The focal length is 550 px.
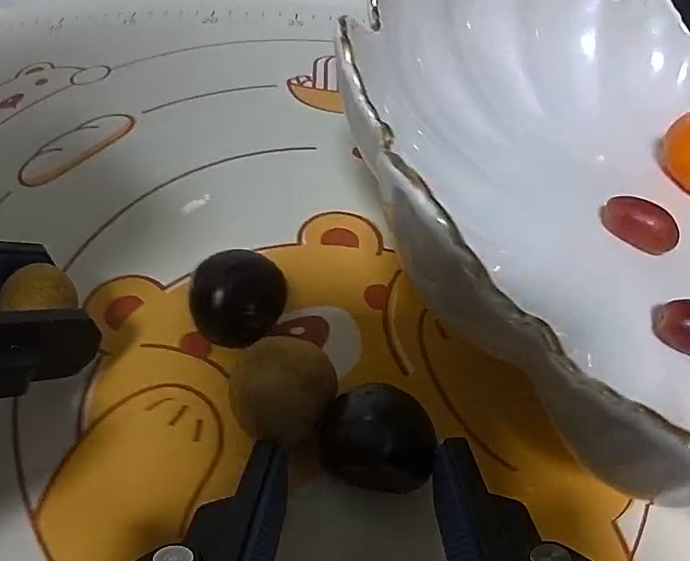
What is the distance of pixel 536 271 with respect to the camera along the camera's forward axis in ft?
0.573

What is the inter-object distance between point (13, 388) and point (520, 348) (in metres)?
0.105

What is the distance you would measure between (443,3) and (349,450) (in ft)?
0.588

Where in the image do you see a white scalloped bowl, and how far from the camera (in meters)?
[493, 76], 0.228 meters

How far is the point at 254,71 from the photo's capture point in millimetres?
247

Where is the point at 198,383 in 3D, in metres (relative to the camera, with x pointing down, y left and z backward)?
(0.028, 0.040, -0.143)

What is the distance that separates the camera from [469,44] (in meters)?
0.220

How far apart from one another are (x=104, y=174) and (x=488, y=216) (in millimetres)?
143

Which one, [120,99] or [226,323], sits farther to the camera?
[120,99]

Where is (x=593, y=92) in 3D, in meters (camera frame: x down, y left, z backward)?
(-0.098, -0.125, -0.246)

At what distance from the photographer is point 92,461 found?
12.5cm

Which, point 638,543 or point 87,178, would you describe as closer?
point 638,543

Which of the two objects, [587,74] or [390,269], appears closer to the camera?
[390,269]

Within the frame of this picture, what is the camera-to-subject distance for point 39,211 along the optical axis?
177 millimetres

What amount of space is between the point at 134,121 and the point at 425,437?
0.178 meters

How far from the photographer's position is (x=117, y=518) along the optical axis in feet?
0.385

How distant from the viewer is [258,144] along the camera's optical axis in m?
0.211

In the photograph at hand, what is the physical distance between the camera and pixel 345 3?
311 millimetres
